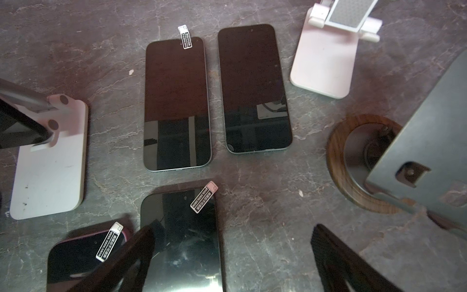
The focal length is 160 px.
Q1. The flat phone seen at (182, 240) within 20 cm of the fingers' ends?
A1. yes

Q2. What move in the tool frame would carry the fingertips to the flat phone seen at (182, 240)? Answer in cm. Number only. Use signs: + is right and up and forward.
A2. -4.3, -5.5, 3.4

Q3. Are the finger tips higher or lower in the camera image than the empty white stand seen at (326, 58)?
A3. lower

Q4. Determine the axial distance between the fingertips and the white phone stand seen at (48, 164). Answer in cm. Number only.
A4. 7.9

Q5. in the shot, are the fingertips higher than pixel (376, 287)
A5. yes

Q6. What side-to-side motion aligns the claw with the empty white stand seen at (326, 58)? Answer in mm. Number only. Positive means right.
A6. 114

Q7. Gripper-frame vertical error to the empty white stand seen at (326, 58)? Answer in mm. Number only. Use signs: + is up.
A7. 83

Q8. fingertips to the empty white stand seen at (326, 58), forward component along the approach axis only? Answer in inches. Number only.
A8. 5.8

